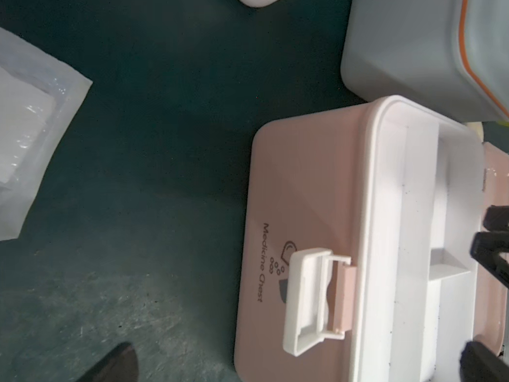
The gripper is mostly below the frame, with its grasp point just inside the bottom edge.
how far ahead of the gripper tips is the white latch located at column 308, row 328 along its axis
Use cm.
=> 5.6
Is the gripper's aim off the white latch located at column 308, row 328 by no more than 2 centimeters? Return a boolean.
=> false
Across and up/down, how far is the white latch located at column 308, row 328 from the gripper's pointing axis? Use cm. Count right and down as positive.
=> 0.5, 5.1
